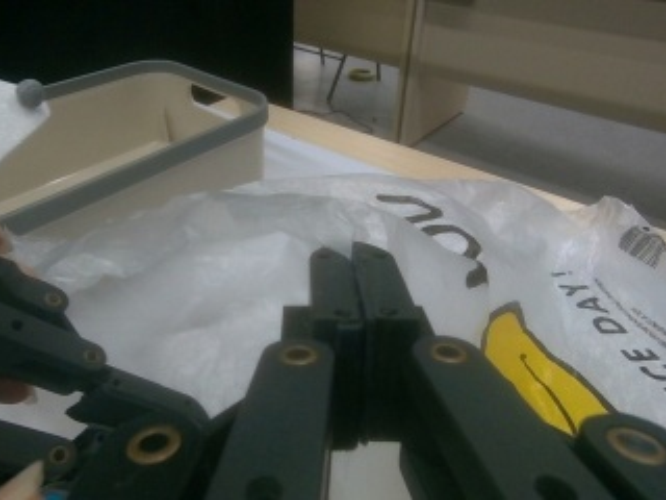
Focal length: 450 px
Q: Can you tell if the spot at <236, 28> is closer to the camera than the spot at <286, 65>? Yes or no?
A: yes
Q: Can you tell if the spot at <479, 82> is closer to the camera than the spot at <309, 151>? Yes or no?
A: no
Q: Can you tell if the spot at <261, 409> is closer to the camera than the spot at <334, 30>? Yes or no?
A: yes
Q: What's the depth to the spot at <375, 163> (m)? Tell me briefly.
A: About 0.52m from the camera.
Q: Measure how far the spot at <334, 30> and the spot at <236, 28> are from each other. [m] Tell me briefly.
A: Looks like 0.59m.
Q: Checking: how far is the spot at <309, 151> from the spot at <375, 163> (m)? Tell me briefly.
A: roughly 0.08m
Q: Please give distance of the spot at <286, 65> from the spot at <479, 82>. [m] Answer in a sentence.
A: That's roughly 0.67m.
